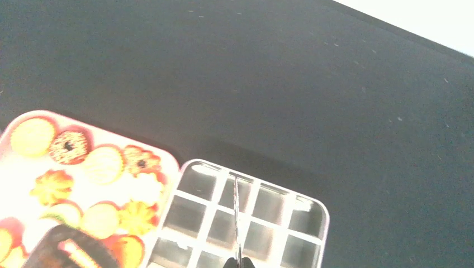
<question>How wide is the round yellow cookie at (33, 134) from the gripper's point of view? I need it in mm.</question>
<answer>Roughly 46 mm.</answer>
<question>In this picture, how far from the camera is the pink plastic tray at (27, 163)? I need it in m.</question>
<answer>Depth: 0.297 m.</answer>
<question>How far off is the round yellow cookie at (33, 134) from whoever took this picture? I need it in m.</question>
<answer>The camera is 0.297 m from the round yellow cookie at (33, 134).</answer>
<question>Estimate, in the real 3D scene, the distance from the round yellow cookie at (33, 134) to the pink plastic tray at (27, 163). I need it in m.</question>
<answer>About 0.037 m.</answer>
